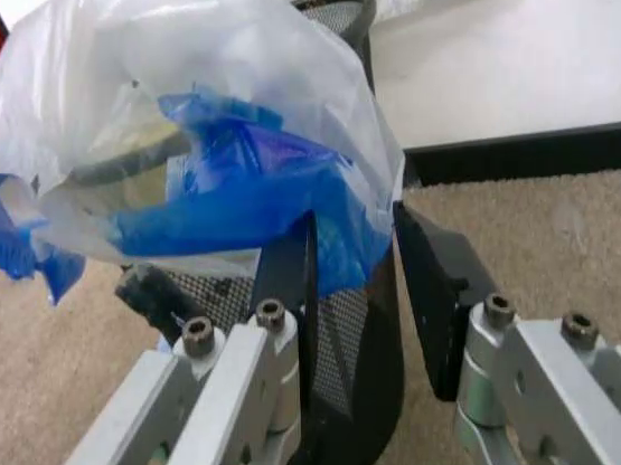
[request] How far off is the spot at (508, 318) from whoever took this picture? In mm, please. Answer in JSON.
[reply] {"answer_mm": 86}
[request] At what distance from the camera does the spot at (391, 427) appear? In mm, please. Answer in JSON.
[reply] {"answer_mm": 323}
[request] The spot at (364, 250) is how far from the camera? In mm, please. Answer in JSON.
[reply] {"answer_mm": 133}
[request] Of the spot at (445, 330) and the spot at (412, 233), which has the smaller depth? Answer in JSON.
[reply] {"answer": "spot at (445, 330)"}
